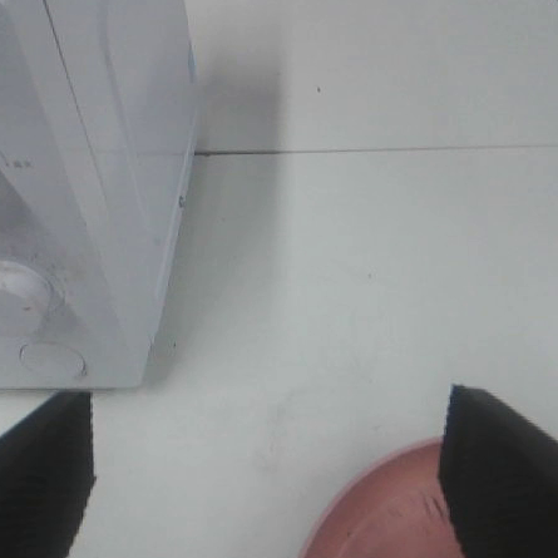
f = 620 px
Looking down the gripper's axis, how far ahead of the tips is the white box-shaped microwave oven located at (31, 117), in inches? Estimated 5.8 inches.
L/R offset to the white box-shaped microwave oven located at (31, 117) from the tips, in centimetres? Approximately 8.7 centimetres left.
